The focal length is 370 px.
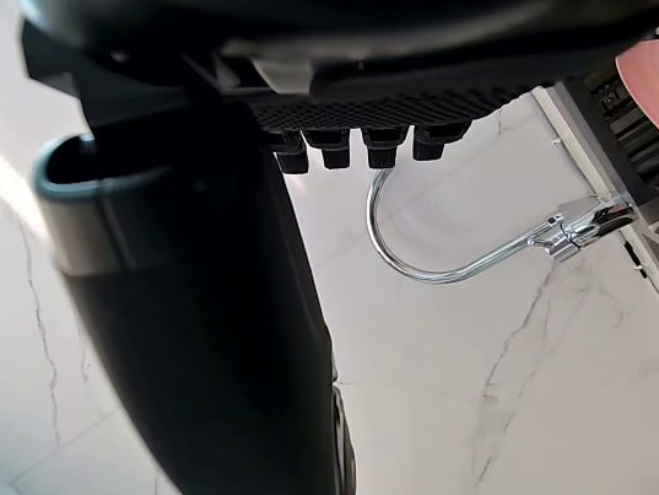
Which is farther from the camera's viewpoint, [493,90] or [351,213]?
[351,213]

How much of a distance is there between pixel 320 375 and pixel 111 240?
42 millimetres

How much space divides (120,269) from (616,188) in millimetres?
538

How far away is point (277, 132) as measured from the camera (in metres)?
0.09

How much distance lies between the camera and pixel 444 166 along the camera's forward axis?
23.17 inches

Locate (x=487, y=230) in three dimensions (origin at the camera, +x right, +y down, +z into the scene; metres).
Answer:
(0.266, -0.029, 0.606)

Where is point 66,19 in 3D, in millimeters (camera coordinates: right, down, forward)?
(-32, -28, 46)

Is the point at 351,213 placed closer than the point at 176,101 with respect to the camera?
No

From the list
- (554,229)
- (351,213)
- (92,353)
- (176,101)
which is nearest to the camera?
(176,101)

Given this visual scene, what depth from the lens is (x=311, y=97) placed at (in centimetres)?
6.0

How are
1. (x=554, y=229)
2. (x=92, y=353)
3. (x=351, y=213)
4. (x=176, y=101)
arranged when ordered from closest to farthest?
(x=176, y=101) → (x=554, y=229) → (x=351, y=213) → (x=92, y=353)

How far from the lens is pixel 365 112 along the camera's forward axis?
7.7 cm

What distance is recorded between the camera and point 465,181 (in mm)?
589

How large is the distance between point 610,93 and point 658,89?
0.08 meters

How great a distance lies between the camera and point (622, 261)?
1.855 ft

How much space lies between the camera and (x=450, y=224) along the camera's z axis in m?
0.62

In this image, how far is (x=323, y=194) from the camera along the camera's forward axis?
0.65 meters

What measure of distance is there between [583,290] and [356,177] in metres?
0.42

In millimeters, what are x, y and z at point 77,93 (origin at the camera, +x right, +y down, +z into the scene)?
(-34, -21, 52)

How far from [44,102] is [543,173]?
0.94 metres

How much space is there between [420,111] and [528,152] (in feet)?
1.87

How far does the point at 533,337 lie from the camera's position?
0.64 meters
